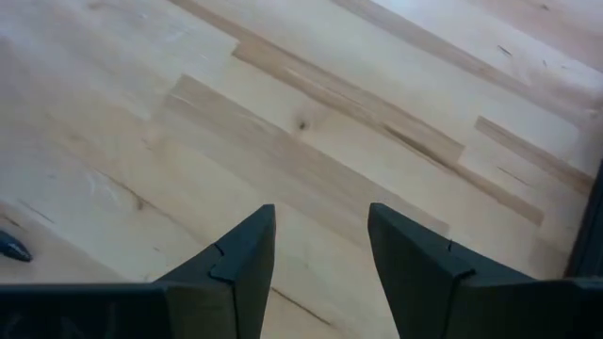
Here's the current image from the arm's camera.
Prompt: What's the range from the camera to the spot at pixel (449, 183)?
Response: Its depth is about 21.6 cm.

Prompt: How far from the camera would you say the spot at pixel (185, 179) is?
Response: Roughly 20.3 cm.

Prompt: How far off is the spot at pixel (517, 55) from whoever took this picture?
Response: It's roughly 24.3 cm from the lens.

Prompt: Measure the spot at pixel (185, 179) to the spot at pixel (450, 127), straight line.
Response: Close to 19.3 cm.

